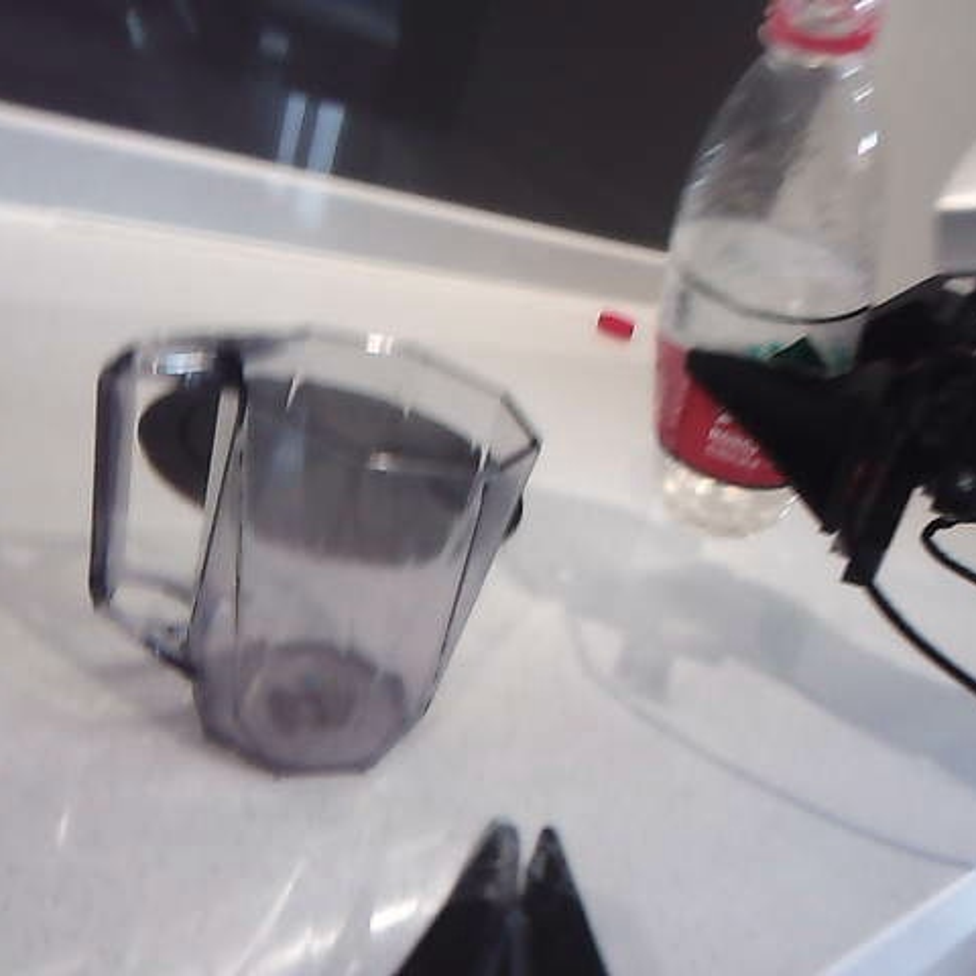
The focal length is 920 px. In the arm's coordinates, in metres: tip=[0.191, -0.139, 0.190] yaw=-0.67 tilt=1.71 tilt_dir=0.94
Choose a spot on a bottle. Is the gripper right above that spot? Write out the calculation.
Bottle: at (775, 224)
Going straight down, the gripper lands: below the picture
Gap right in the picture ~ 0.046 m
Gap up in the picture ~ 0.245 m
Picture right, in the arm's axes = (cos(yaw), sin(yaw)) = (cos(-0.67), sin(-0.67)) = (0.784, -0.621)
Picture up, in the arm's axes = (-sin(yaw), cos(yaw)) = (0.621, 0.784)
Move = gap right * picture right + gap up * picture up = 0.046 * (0.784, -0.621) + 0.245 * (0.621, 0.784) = (0.188, 0.164) m
New position = tip + move = (0.191, -0.139) + (0.188, 0.164) = (0.379, 0.025) m
Length of the move = sqrt(0.188**2 + 0.164**2) = 0.249 m
Lined up (within 0.02 m)? 0.249 >= 0.02, so no
